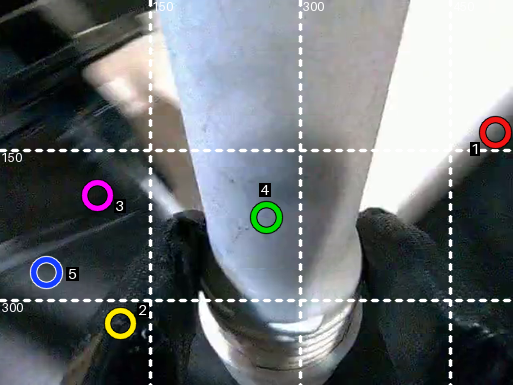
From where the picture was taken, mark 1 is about 22.7 cm away.
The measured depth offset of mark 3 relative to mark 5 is 3.6 cm.
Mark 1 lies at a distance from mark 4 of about 24.1 cm.
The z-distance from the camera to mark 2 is 6.0 cm.
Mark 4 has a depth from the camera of 6.6 cm.
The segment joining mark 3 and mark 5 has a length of 5.5 cm.
